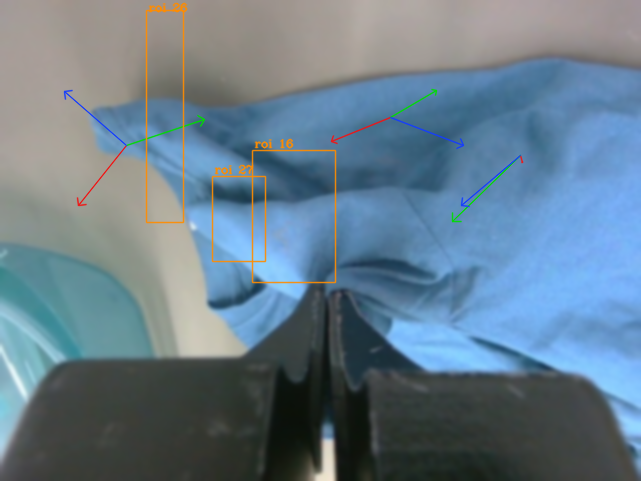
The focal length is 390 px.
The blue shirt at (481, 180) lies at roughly 17.7 cm from the camera.
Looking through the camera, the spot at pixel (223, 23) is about 20.4 cm away.
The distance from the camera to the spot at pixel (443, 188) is 18.4 cm.
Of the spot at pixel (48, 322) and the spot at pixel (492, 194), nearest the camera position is the spot at pixel (492, 194).
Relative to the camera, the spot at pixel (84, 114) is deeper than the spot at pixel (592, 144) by 9.2 cm.
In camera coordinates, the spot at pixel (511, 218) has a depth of 17.6 cm.
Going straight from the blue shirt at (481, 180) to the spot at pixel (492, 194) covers 0.8 cm.
